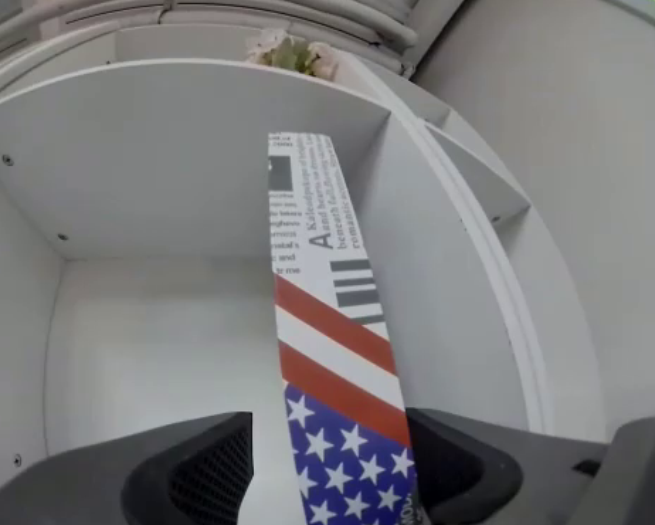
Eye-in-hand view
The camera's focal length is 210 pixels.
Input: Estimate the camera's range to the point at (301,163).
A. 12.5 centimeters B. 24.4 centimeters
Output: A.
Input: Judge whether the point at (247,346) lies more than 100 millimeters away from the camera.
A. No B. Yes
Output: B.
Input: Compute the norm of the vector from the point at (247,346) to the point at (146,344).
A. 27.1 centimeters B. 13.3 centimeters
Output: B.
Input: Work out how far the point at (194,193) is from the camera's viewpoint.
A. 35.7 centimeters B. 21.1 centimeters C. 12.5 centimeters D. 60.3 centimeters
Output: B.
